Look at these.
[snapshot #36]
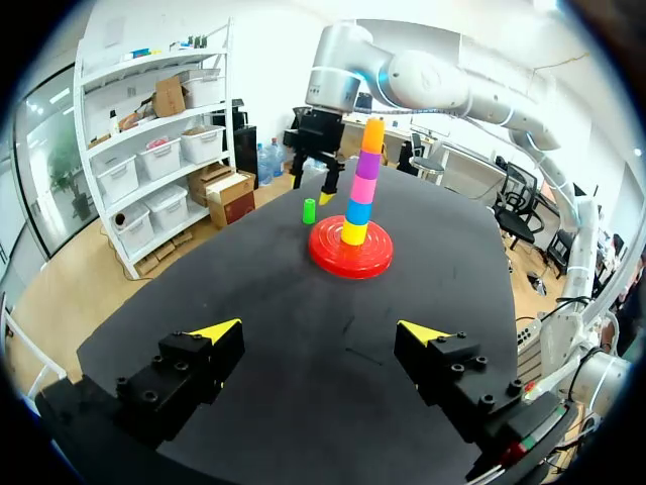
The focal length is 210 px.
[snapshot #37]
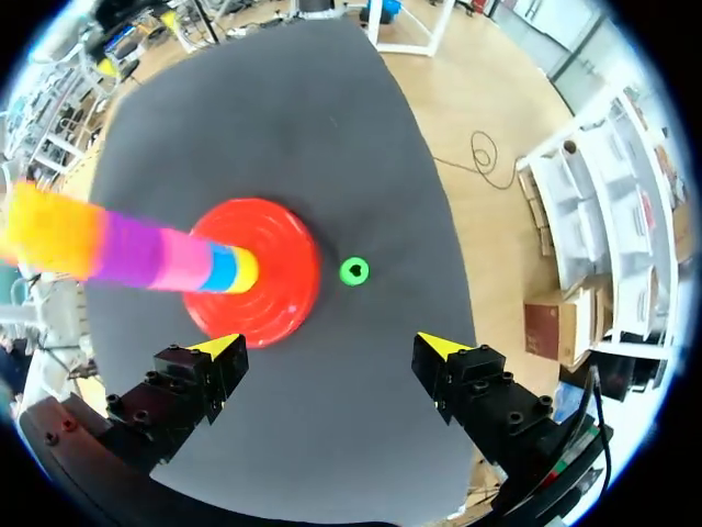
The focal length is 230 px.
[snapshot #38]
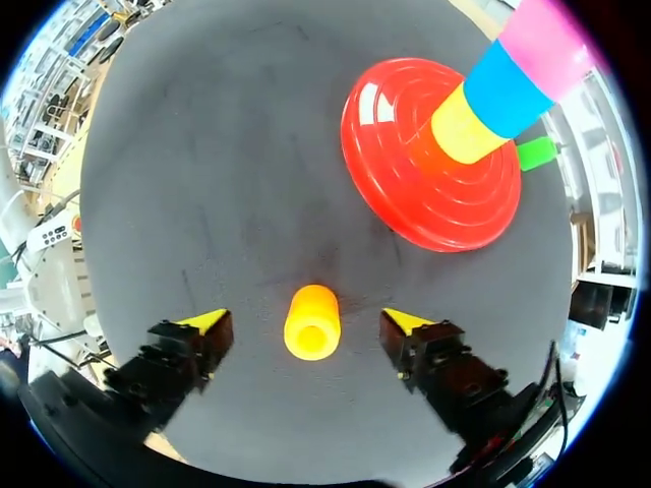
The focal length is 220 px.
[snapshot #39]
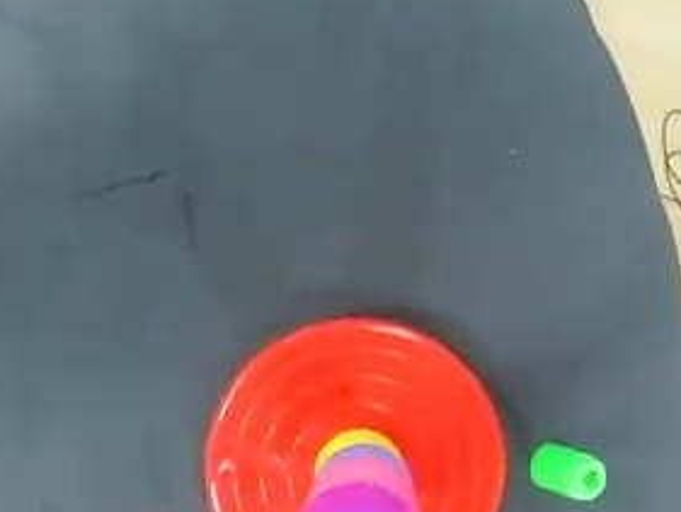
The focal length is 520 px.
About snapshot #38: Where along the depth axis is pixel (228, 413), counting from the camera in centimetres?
Approximately 16cm
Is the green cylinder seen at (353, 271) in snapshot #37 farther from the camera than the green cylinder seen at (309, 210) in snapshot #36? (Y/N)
N
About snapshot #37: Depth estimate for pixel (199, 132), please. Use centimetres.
Approximately 29cm
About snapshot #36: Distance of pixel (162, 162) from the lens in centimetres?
Approximately 108cm
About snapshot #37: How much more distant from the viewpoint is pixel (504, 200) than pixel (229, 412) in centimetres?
Approximately 80cm
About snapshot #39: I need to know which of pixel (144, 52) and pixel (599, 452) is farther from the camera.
Pixel (144, 52)
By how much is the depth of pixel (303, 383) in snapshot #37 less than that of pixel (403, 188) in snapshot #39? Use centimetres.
8cm
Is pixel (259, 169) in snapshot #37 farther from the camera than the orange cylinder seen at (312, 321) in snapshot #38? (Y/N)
Y
